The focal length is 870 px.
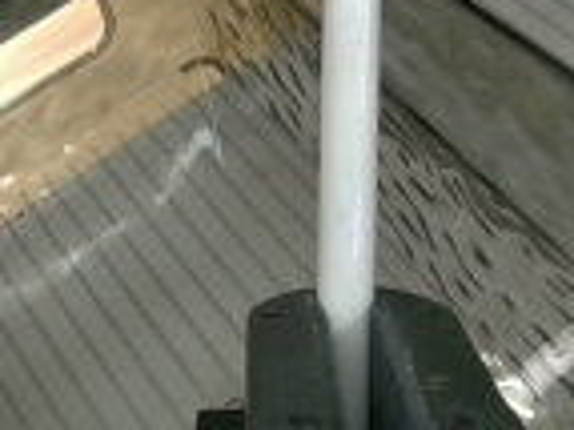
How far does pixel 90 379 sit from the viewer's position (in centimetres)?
27.4

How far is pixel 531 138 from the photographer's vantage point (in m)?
0.26

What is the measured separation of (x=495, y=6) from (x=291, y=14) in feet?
0.31

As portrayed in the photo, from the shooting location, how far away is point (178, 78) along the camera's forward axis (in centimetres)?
33.4

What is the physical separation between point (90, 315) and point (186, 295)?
33 mm

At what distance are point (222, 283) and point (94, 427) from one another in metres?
0.06

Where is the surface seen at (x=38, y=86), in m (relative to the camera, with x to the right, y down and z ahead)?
(-0.086, -0.044, 0.305)

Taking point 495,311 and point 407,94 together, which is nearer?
point 495,311

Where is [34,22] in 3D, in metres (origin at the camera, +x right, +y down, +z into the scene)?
(-0.082, -0.062, 0.287)

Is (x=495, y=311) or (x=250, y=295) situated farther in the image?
(x=250, y=295)

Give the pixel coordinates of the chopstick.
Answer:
(347, 62)

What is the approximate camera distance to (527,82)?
241mm

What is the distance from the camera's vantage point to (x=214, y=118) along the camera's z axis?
32.4cm

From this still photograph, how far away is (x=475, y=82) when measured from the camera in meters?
0.26

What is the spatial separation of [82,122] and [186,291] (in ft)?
0.27

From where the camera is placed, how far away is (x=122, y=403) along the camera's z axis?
0.27 meters

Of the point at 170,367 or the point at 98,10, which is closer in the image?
the point at 170,367

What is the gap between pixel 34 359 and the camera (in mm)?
280
